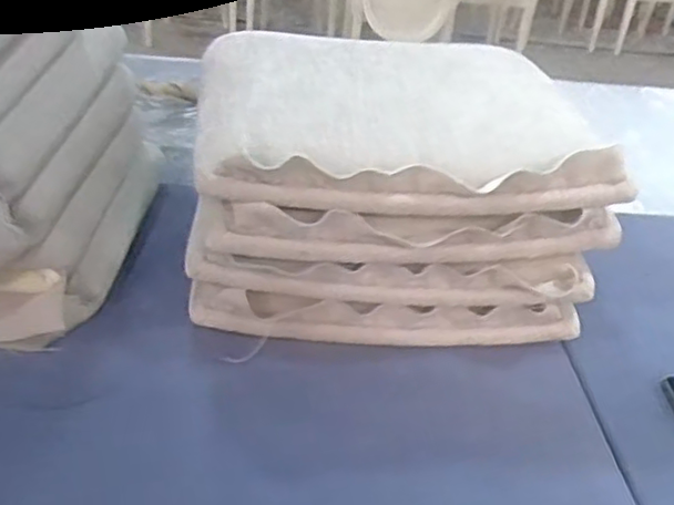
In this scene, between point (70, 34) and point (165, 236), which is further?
point (165, 236)

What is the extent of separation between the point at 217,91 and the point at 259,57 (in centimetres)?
10.4

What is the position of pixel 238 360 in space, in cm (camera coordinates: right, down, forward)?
(-10.6, 11.7, 77.0)

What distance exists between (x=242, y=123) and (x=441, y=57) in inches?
15.31

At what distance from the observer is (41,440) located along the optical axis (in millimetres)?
647

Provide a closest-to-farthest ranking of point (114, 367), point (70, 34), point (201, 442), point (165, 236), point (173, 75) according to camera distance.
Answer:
point (201, 442), point (114, 367), point (70, 34), point (165, 236), point (173, 75)

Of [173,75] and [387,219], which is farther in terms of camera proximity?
[173,75]

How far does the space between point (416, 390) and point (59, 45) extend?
568mm

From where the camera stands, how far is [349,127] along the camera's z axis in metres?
0.73

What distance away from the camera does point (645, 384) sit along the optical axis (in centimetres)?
82.4

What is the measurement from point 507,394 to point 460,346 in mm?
85

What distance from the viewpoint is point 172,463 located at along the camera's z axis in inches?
24.83

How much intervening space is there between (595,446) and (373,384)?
0.23 metres

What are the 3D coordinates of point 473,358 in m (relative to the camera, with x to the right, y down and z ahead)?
(0.157, 0.122, 0.816)

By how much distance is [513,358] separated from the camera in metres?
0.83

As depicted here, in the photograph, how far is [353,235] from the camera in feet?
2.34

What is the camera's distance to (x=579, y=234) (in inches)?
30.70

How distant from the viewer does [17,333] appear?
2.660ft

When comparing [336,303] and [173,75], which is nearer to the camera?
[336,303]

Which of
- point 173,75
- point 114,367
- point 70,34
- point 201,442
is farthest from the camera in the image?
point 173,75

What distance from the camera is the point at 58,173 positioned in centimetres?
79.1

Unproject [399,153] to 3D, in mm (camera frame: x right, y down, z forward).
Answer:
(62, -98, 700)

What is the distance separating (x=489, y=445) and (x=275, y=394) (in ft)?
0.71
